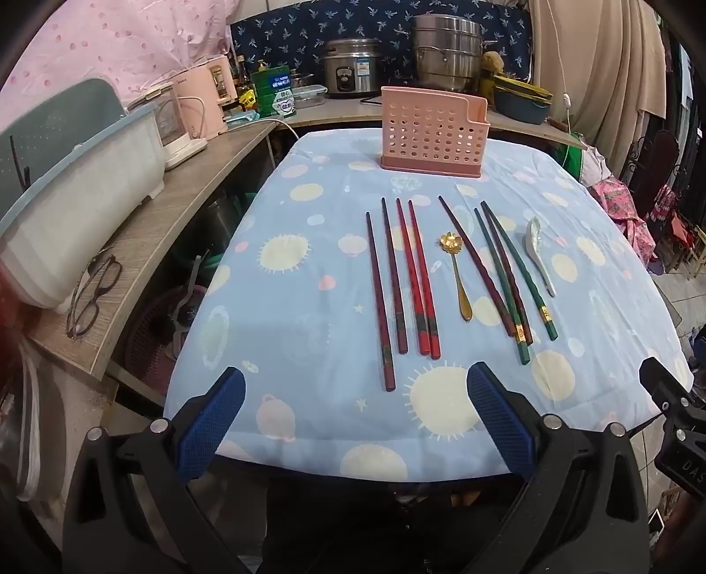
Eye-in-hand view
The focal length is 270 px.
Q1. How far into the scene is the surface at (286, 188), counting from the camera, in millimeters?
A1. 418

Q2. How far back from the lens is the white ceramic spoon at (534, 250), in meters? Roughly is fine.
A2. 0.28

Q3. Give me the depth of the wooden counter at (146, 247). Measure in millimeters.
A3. 284

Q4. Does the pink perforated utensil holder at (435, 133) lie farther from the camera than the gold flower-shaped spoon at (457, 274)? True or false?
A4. true

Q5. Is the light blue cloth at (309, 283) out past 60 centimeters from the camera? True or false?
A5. false

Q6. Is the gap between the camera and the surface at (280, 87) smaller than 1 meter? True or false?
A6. true

